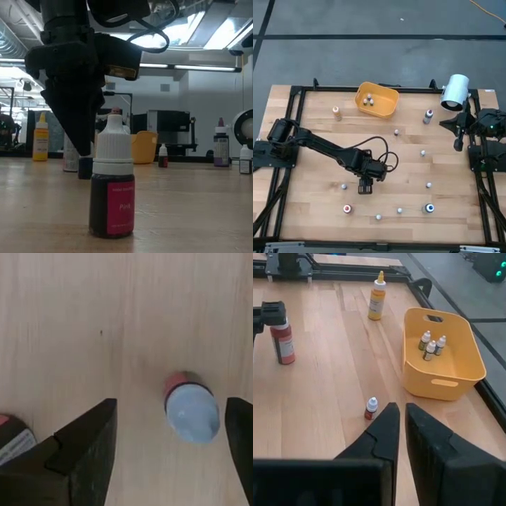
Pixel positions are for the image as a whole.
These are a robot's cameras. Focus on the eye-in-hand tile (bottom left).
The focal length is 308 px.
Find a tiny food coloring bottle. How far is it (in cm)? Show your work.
Position in the image: (190, 408)
Opposite edges: (164, 406), (218, 406)
Size in the image = 218 - 164 = 54 px
Real size ≈ 1.7 cm
Distance = focal length * real size / size in the image = 308 * 1.7 / 54 = 9.7 cm
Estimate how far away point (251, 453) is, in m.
0.085
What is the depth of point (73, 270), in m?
0.118
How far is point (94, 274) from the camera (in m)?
0.118
